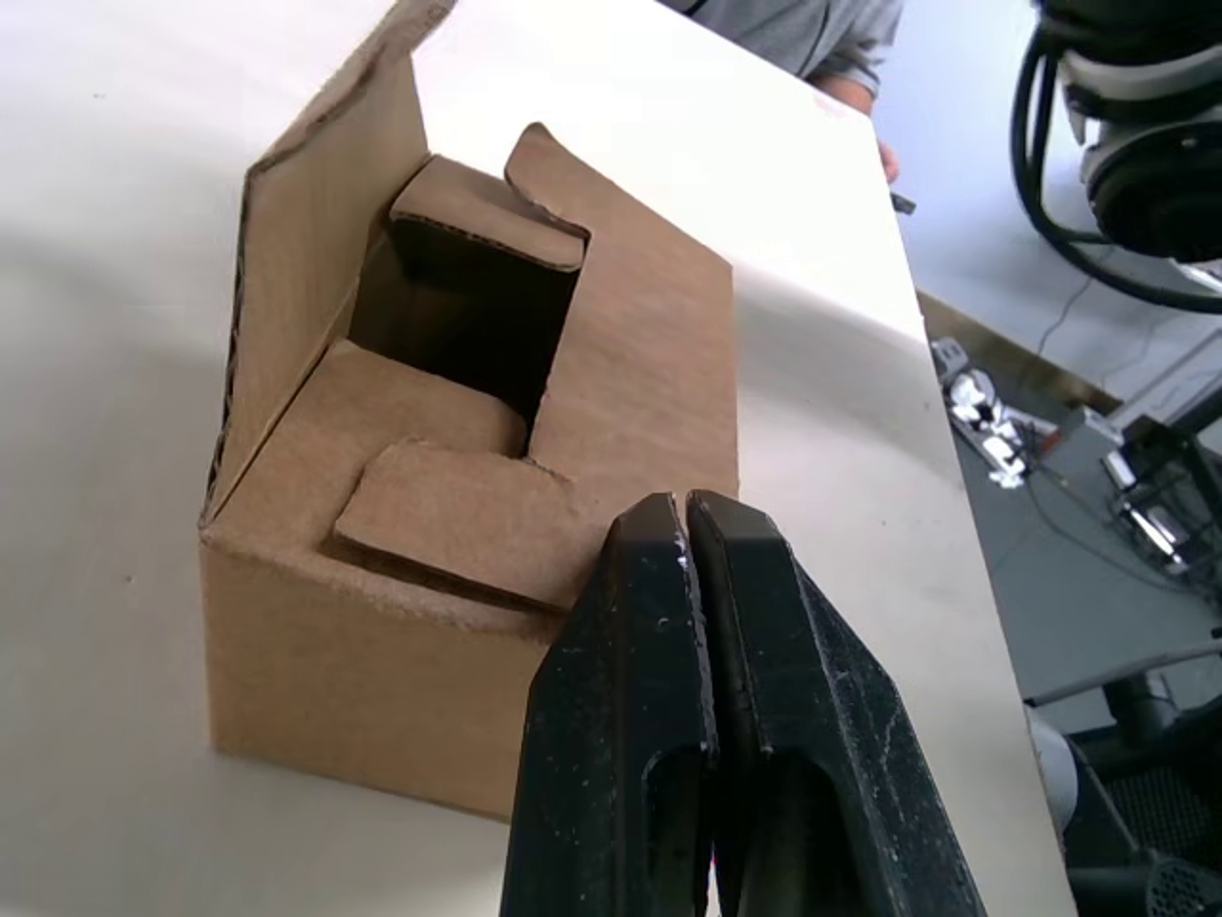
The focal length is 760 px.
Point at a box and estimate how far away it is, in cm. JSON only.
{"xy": [375, 574], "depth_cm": 8.4}
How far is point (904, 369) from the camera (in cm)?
29.6
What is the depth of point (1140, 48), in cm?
21.3
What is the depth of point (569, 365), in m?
0.115
